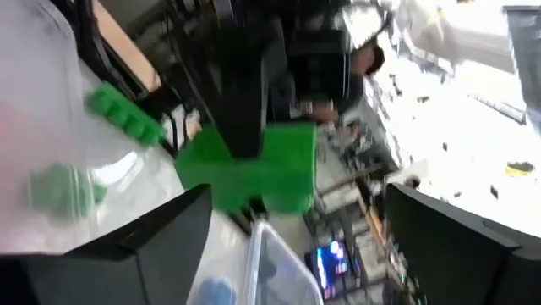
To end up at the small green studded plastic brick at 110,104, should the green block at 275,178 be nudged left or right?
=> left
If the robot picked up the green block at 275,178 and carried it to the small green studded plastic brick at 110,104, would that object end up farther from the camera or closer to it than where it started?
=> farther
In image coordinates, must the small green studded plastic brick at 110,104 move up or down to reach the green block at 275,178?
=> down
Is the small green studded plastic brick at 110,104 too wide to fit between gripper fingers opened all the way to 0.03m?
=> Yes
